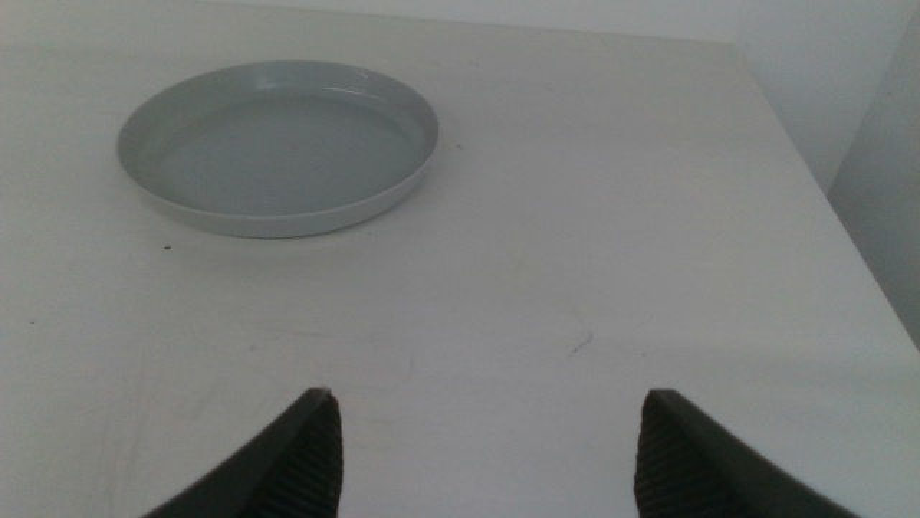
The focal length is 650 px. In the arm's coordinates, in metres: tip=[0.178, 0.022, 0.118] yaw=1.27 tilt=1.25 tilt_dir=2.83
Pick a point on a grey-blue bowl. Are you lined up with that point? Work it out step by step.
Grey-blue bowl: pixel (278, 144)
Where the gripper would land if lowered vertically: below the image
Error right in the image ≈ -0.120 m
Error up in the image ≈ 0.294 m
Image right, in the arm's axes = (cos(yaw), sin(yaw)) = (cos(1.27), sin(1.27)) = (0.296, 0.955)
Image up, in the arm's axes = (-sin(yaw), cos(yaw)) = (-0.955, 0.296)
Move = error right × image right + error up × image up = -0.120 × (0.296, 0.955) + 0.294 × (-0.955, 0.296) = (-0.316, -0.028) m
Target = tip + move = (0.178, 0.022) + (-0.316, -0.028) = (-0.138, -0.006) m
Distance to move = √((-0.316)² + (-0.028)²) = 0.317 m
Lined up (within 0.02 m)? 0.317 ≥ 0.02, so no
